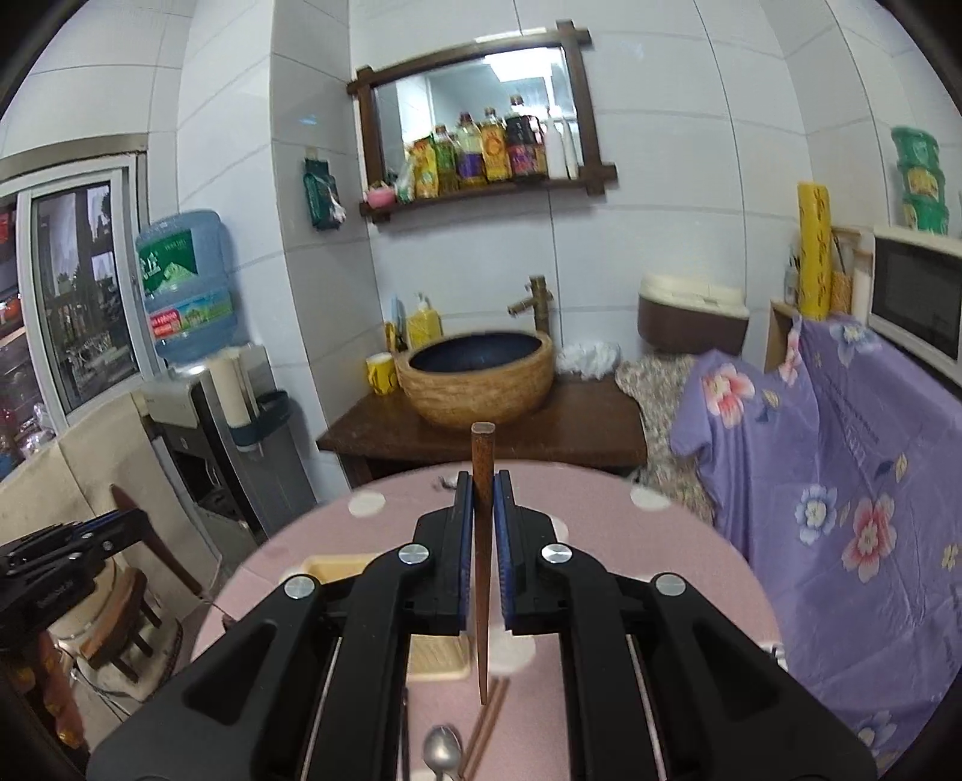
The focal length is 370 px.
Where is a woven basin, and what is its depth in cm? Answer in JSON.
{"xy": [459, 381], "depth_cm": 75.3}
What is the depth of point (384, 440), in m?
0.846
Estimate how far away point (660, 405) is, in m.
0.795
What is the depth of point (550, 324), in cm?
109.9
